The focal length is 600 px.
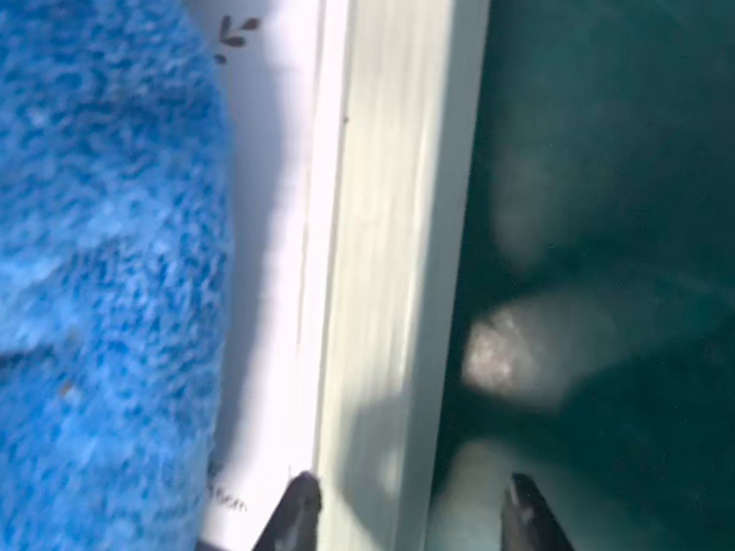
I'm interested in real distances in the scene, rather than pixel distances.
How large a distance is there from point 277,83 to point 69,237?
0.04 metres

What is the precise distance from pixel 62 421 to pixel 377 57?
0.07m

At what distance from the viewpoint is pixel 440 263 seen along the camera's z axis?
100 millimetres

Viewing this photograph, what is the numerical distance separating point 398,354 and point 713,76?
0.06 metres

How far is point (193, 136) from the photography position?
0.09 metres

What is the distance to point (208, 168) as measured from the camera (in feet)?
0.31

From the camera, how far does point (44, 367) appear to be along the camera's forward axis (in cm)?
9.8

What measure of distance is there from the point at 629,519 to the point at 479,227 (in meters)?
0.05

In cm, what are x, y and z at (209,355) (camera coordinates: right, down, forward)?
(-2.6, 1.2, 10.4)

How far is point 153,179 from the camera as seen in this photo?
3.56 inches

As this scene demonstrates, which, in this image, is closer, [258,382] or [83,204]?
[83,204]

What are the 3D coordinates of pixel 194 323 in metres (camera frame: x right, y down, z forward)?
(-0.028, 0.006, 0.100)

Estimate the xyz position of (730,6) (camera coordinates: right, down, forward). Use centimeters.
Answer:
(5.3, -3.7, 8.1)

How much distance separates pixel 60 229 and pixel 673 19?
0.310 ft

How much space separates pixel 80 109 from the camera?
82mm

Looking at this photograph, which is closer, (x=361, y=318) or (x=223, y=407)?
(x=361, y=318)

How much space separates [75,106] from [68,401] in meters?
0.04

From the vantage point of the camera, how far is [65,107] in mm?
81

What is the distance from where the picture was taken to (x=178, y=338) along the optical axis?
0.10 meters

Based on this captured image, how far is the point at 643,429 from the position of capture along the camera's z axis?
10.2 cm
